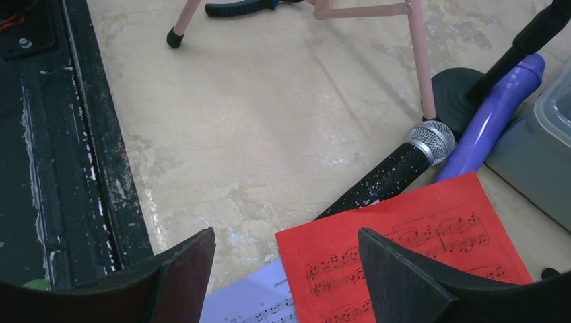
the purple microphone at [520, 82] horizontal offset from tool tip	Right by 10.4 inches
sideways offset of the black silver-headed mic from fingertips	Right by 6.0 inches
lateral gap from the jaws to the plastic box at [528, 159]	Right by 9.5 inches
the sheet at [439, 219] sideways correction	Right by 6.0 inches
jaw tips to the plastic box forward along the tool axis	5.2 inches
